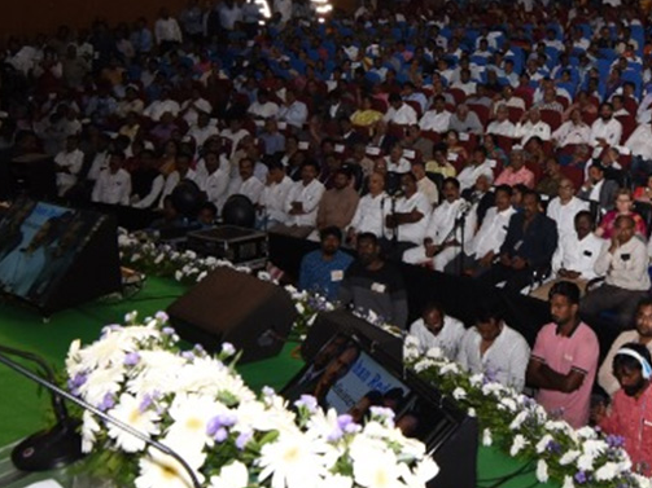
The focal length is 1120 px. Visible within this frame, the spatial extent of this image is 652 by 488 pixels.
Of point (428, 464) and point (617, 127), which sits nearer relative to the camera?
point (428, 464)

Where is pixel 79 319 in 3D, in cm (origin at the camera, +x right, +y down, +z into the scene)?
(-122, 37, 546)

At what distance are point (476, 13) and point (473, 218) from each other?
894 cm

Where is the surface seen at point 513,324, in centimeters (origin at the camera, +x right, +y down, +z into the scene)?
(117, 50, 718)

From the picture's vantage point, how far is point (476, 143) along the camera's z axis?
11.0m

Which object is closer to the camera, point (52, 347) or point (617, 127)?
point (52, 347)

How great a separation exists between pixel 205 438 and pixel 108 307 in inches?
151

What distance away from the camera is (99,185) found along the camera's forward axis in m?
11.1

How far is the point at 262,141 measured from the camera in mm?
11731

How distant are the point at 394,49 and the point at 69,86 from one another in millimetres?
4481

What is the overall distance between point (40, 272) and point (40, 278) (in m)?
0.04

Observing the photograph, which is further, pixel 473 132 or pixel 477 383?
pixel 473 132

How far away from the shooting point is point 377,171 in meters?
9.64

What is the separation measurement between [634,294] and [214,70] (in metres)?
8.48

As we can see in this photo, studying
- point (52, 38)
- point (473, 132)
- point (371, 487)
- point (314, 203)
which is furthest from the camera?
point (52, 38)

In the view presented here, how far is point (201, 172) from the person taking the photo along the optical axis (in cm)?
1108

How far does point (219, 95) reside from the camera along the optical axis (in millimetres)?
14298

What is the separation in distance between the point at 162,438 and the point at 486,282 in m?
5.83

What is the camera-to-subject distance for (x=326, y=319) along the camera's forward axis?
404 cm

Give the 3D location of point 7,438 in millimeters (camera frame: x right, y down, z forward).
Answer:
(-1169, 713, 4017)

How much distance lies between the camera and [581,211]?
28.1 ft

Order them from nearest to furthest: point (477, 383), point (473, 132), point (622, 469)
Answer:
1. point (622, 469)
2. point (477, 383)
3. point (473, 132)

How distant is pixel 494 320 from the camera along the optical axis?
248 inches
